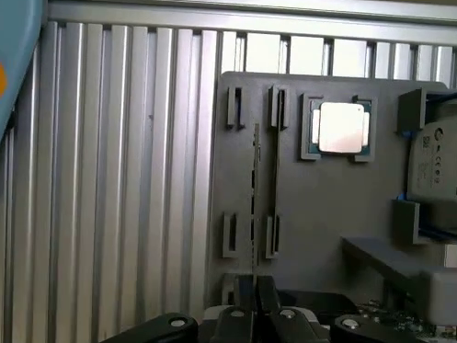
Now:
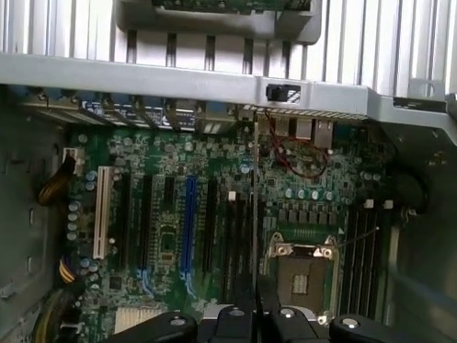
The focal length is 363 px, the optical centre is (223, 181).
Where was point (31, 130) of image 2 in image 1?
out of view
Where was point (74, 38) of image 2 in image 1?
hidden
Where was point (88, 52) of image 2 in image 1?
hidden
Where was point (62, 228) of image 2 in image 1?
out of view
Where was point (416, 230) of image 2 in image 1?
out of view
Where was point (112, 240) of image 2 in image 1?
out of view
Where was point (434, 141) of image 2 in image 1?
out of view
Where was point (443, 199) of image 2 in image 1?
out of view
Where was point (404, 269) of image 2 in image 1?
out of view
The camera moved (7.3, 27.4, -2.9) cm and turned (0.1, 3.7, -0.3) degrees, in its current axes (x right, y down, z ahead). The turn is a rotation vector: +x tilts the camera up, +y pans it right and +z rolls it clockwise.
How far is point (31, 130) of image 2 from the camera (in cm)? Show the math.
Same point in image 1: out of view, so can't triangulate
Depth ≈ 27.7 cm
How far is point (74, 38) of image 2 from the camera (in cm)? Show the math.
Same point in image 1: hidden, so can't triangulate
Depth ≈ 35.7 cm
